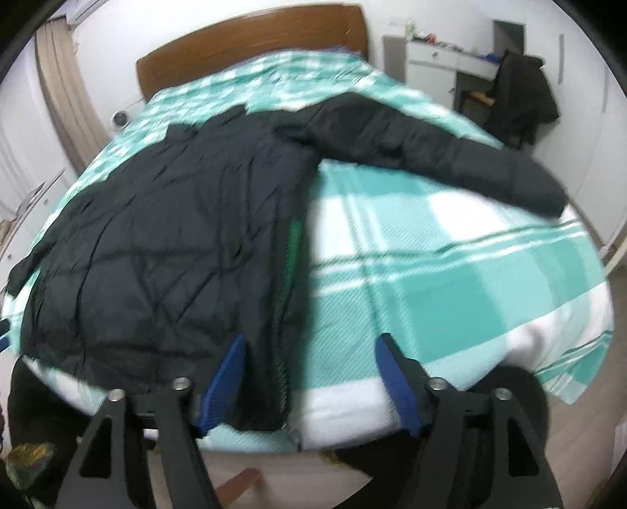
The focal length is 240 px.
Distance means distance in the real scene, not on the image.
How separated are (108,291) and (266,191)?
0.173 m

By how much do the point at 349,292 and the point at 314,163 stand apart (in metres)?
0.149

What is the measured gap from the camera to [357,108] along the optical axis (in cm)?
31.4

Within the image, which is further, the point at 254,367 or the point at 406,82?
the point at 406,82

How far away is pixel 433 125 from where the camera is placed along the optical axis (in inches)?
11.69

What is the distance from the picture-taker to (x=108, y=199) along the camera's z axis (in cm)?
31.8

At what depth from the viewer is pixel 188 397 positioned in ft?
0.218

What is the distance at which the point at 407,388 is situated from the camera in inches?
2.92

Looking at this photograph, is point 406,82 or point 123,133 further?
point 406,82

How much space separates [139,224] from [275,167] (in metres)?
0.151

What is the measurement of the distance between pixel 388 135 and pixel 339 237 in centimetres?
20.4

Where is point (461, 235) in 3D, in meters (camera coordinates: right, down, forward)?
(0.148, -0.034, 0.196)

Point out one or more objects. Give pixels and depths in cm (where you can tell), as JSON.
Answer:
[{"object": "jacket", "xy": [169, 243], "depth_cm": 18.2}, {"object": "wooden headboard", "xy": [251, 39]}, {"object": "dark garment", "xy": [517, 98]}]

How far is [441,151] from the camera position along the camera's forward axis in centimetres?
25.9

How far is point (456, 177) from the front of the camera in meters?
0.230

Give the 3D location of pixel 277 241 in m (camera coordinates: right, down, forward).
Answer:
(-0.020, -0.019, 0.156)

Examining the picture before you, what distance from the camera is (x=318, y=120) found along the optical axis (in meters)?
0.294

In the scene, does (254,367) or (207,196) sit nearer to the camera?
(254,367)
